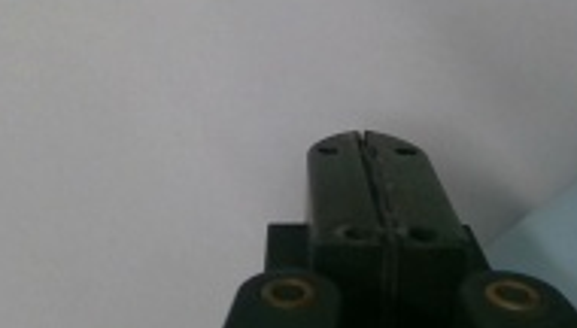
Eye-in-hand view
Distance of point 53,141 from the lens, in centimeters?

13 cm

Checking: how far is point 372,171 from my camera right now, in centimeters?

9 cm

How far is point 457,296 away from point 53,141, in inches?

4 in

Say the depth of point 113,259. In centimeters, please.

13 cm

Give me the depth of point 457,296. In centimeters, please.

7 cm

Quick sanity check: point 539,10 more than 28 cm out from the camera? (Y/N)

N

